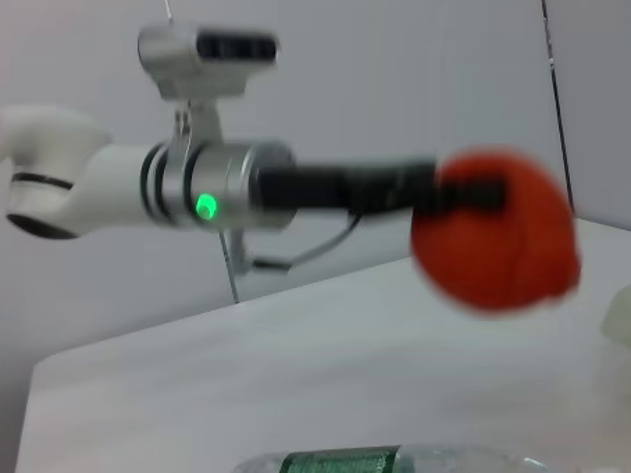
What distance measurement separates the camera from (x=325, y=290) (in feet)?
2.884

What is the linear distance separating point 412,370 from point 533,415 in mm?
124

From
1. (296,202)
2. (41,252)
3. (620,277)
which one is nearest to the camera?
(296,202)

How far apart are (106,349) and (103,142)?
1.035ft

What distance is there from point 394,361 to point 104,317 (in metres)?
0.358

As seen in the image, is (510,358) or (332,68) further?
(332,68)

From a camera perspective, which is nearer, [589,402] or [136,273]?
[589,402]

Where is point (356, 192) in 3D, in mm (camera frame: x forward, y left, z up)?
(460, -22, 24)

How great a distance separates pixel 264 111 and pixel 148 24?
14.3 centimetres

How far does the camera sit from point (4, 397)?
0.862 m

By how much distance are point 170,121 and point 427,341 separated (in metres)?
0.361

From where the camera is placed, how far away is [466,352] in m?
0.634

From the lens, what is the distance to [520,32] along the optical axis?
0.930 m

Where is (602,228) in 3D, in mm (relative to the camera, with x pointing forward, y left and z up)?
(899, -312, 8)

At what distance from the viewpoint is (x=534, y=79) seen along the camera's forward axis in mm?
945

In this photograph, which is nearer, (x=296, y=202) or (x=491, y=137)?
(x=296, y=202)

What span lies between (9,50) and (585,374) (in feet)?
1.952

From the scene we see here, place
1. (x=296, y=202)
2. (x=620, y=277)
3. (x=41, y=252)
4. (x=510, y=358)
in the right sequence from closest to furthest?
(x=296, y=202)
(x=510, y=358)
(x=620, y=277)
(x=41, y=252)

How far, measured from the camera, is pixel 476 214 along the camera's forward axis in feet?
1.423

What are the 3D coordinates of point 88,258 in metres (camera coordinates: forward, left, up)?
(0.864, 0.226, -0.021)

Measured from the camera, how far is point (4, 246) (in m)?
0.842

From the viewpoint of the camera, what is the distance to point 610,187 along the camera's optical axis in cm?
89.8

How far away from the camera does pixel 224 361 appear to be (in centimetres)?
72.7
